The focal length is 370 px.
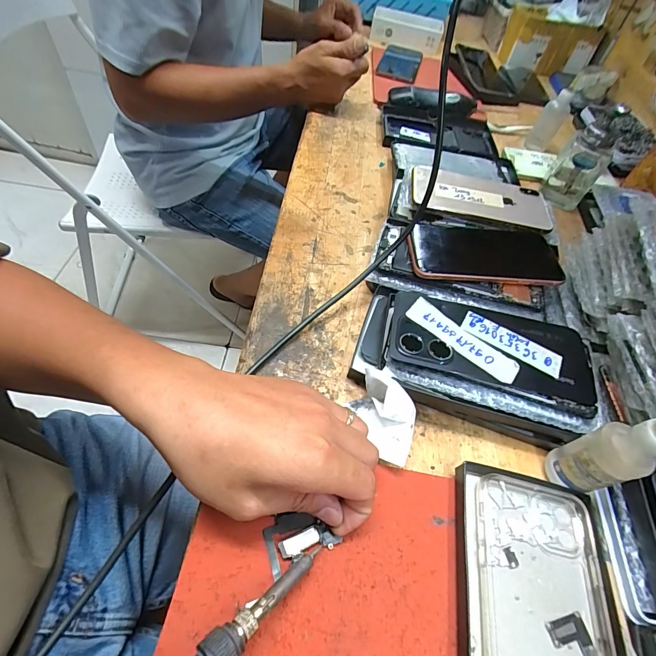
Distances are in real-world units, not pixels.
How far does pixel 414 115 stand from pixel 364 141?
0.104m

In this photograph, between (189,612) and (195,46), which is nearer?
(189,612)

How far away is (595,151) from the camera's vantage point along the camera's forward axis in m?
0.437

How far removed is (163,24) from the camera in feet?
1.486

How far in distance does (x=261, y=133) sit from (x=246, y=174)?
0.165 meters

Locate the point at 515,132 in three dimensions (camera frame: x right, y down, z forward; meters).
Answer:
(0.299, -0.311, 0.588)

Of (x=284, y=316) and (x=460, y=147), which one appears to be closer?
(x=284, y=316)

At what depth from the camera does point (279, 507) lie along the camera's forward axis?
21.3 cm

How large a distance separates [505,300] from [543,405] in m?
0.104

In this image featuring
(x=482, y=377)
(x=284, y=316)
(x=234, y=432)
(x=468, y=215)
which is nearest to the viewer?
(x=234, y=432)

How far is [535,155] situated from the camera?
21.55 inches

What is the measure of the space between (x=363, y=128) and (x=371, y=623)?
1.902 ft

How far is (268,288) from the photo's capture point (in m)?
0.357

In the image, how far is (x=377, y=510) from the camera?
9.86 inches

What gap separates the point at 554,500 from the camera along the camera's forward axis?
27.0 centimetres

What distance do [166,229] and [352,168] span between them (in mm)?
486

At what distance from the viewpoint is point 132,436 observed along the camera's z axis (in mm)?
410

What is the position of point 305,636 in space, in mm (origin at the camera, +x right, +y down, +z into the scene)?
(-13, 174, 208)

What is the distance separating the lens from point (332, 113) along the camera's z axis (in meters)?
0.590

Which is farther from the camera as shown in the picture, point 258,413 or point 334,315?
point 334,315

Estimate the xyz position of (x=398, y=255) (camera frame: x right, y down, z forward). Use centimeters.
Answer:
(6.8, -7.0, 35.7)

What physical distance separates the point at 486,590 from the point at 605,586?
0.082 metres

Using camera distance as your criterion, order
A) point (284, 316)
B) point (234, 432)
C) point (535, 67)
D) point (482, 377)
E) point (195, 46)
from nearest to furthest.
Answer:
point (234, 432), point (482, 377), point (284, 316), point (195, 46), point (535, 67)
